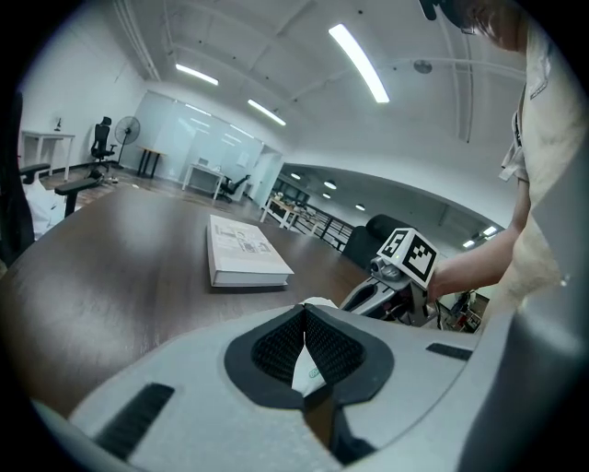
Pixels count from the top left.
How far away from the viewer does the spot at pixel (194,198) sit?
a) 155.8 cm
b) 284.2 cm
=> b)
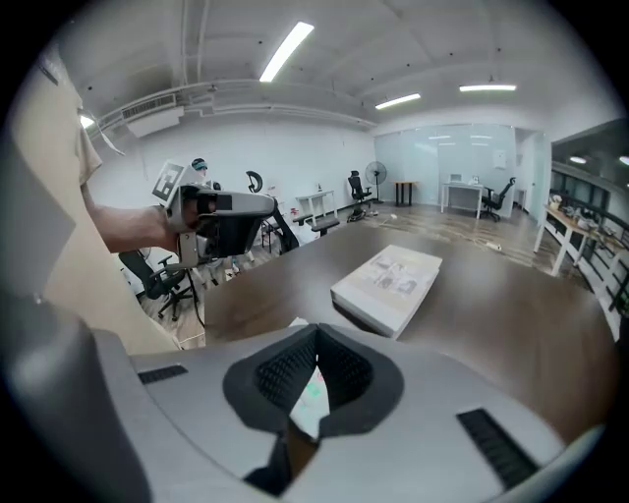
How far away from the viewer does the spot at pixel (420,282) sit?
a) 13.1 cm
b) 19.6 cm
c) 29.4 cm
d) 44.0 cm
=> c)
